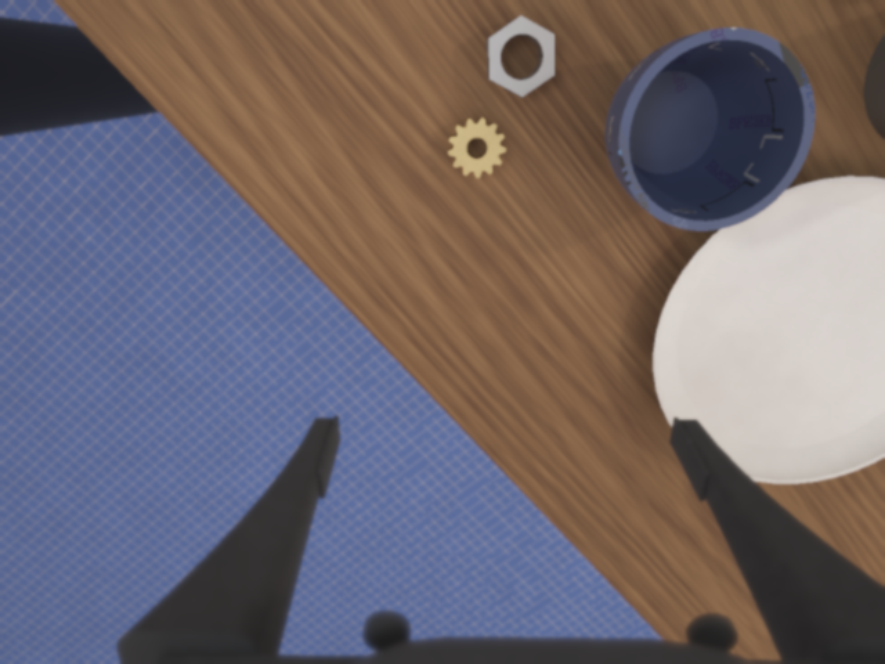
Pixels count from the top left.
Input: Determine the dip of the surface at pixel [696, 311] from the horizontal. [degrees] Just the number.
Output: 0
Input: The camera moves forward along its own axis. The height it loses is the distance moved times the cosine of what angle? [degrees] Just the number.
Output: 21
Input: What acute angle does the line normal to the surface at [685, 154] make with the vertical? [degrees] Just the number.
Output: 0
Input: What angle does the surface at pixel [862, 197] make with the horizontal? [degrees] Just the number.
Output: 31
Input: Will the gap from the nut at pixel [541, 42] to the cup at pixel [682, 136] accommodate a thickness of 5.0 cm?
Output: No
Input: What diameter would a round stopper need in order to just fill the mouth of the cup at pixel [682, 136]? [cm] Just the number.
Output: 6.1
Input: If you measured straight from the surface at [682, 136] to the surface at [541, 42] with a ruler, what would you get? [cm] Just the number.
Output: 7.4
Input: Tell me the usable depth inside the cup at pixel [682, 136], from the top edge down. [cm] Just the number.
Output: 5.1
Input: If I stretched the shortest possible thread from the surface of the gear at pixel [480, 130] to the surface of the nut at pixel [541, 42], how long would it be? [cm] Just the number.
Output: 1.4
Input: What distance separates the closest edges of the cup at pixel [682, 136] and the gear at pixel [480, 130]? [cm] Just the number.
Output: 4.0
